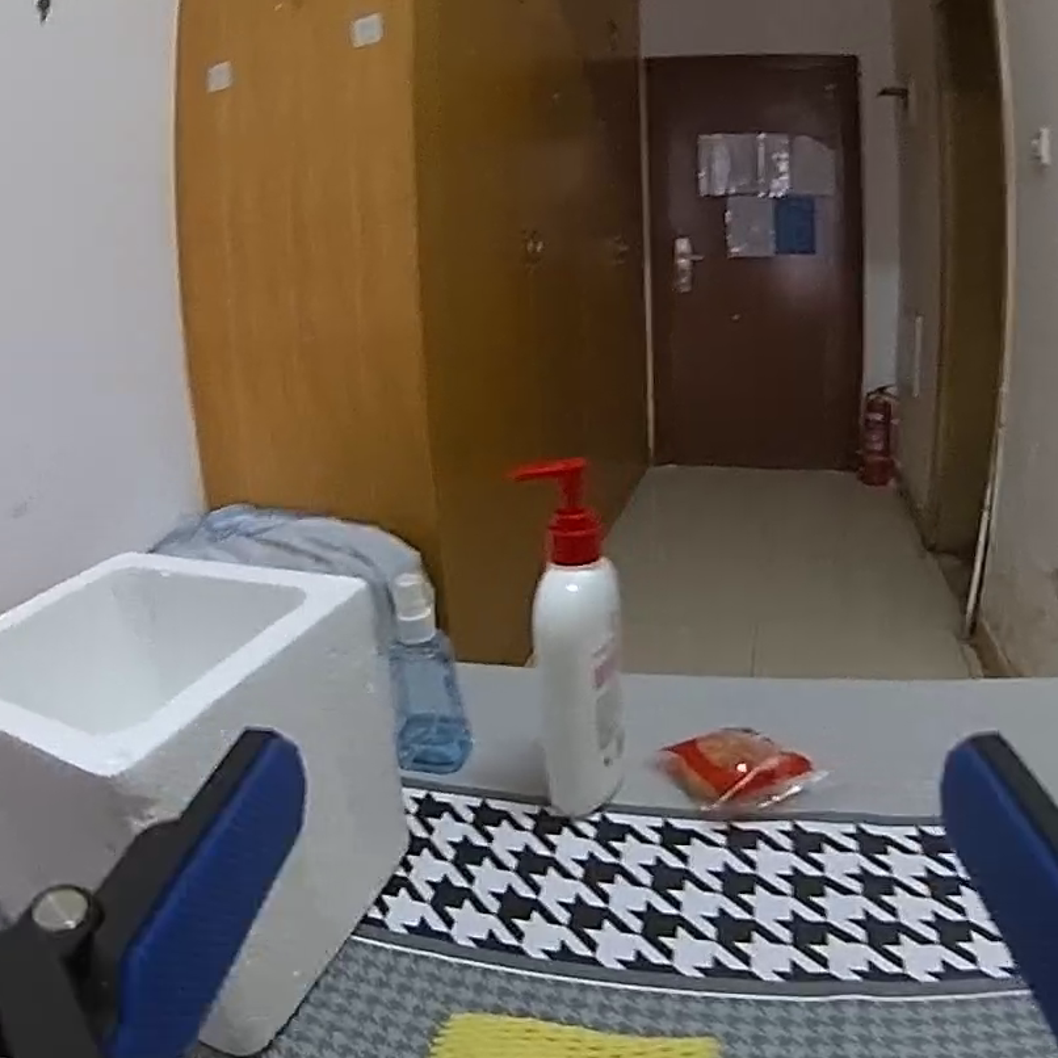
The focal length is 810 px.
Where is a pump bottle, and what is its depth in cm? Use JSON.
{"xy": [578, 668], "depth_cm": 41.0}
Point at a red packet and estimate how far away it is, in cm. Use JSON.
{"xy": [735, 767], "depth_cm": 44.0}
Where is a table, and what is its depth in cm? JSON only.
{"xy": [884, 944], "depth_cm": 32.7}
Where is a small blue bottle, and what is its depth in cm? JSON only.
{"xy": [424, 681], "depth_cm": 47.0}
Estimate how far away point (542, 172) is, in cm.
211.2
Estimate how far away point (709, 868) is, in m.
0.391
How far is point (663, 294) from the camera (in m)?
3.808
